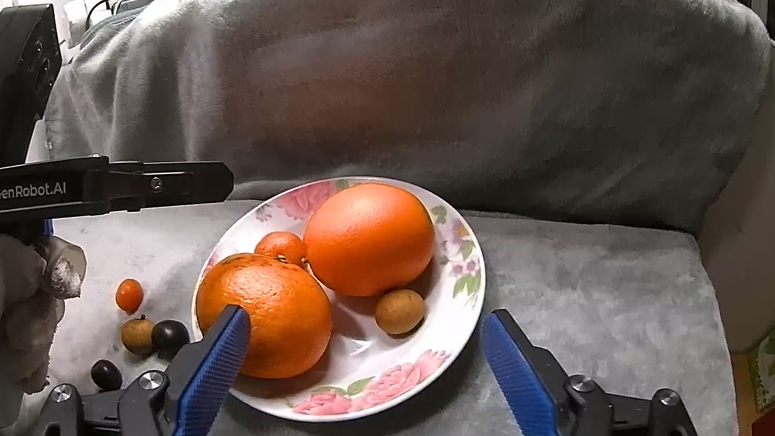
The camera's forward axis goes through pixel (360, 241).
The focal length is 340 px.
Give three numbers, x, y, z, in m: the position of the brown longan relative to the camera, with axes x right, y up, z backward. (0.020, -0.048, -0.177)
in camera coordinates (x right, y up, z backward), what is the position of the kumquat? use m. (-0.188, -0.061, -0.225)
